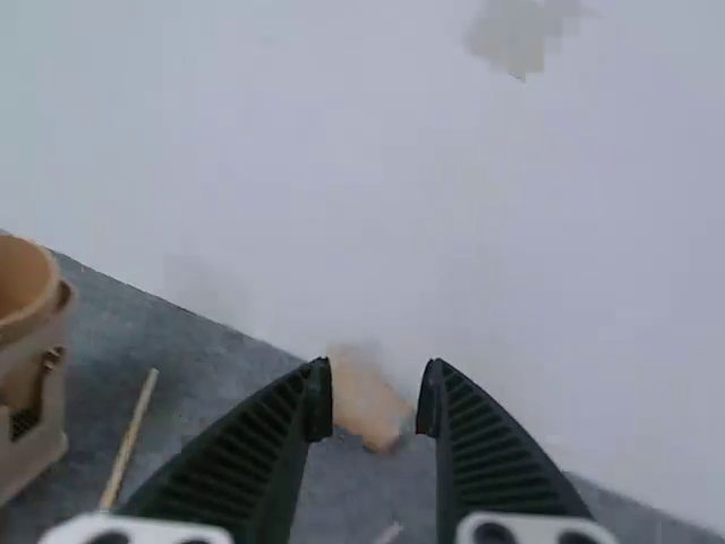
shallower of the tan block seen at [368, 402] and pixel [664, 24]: pixel [664, 24]
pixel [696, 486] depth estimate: 520 mm
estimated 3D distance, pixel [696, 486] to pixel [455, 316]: 313 mm
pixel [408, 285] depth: 466 mm
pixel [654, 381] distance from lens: 463 mm
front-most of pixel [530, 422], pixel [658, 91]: pixel [658, 91]
